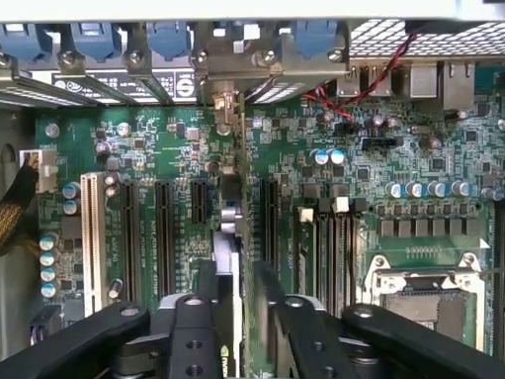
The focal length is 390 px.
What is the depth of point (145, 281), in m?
0.23
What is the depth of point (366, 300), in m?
0.23
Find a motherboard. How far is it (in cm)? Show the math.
Pixel: (371, 202)
Edges: (42, 254), (502, 209)
Apparent size = √((502 − 42)² + (254 − 209)²) = 462 px
Real size ≈ 27.5 cm
Depth = focal length × real size / apparent size = 390 × 27.5 / 462 = 23.2 cm
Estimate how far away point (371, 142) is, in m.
0.23
